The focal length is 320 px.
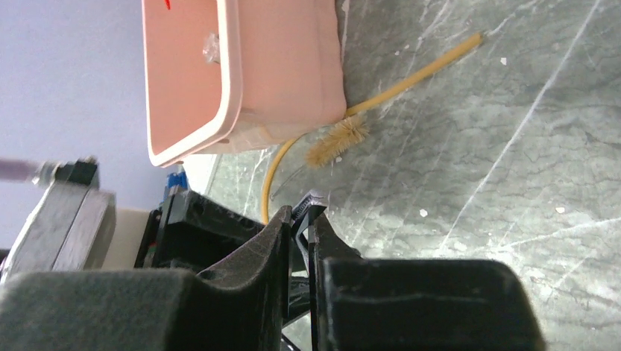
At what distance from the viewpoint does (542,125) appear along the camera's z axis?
8.23 inches

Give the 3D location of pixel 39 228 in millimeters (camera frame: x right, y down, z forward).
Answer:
(-100, 20, 120)

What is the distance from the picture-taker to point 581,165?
7.66 inches

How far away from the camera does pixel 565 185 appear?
0.659 ft

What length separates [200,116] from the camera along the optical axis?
0.409 metres

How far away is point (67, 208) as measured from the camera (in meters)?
0.127

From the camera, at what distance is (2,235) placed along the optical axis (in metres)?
0.591

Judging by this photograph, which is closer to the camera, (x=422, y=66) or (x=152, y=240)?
(x=152, y=240)

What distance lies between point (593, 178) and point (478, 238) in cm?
8.3

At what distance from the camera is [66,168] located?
0.451ft

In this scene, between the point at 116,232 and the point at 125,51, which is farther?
the point at 125,51

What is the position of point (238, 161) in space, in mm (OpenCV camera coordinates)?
(-117, -23, 526)

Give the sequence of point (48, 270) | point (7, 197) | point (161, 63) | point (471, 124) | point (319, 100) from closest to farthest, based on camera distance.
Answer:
1. point (48, 270)
2. point (471, 124)
3. point (319, 100)
4. point (161, 63)
5. point (7, 197)

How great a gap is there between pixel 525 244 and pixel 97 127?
0.740 metres

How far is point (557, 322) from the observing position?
20.7 cm

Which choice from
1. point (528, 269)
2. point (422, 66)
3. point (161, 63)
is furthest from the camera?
point (161, 63)

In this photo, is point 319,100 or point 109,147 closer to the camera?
point 319,100

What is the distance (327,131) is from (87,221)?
0.267 meters

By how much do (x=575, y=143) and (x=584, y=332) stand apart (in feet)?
0.387

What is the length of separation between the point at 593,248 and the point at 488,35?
15.8 cm

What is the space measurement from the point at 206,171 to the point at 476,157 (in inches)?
19.57

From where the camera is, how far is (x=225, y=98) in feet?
0.737

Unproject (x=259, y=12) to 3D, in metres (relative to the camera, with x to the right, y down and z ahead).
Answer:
(-0.040, -0.126, 0.250)
